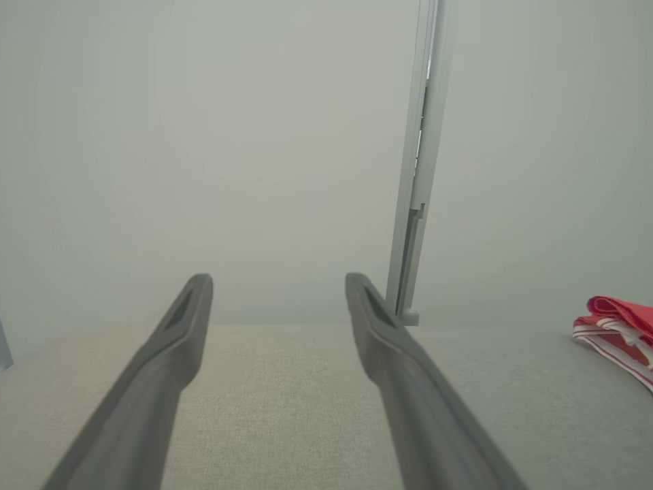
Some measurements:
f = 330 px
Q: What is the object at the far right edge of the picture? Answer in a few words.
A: a folded red and white cloth
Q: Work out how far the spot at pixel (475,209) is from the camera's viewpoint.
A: The depth is 0.767 m.
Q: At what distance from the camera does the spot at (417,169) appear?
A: I'd say 0.724 m.
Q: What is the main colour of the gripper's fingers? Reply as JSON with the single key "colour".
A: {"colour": "grey"}
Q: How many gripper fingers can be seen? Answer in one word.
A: Two
